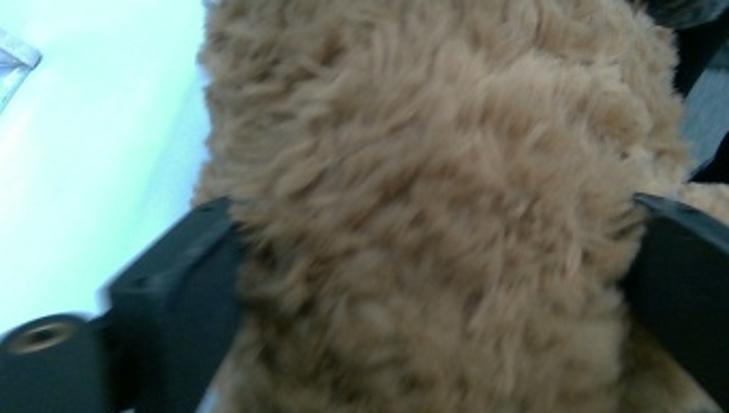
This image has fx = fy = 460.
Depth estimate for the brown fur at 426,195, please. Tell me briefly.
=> Looks like 8.2 centimetres.
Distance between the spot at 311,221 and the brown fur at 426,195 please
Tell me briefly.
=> That's roughly 2.1 centimetres.
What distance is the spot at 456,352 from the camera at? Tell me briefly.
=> 7.7 centimetres, roughly.
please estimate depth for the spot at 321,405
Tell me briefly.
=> The depth is 8.1 centimetres.
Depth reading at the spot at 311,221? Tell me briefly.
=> Roughly 8.5 centimetres from the viewpoint.
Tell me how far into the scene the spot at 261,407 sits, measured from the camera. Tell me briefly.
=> 8.5 centimetres or so.
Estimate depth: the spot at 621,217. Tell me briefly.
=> About 8.5 centimetres.
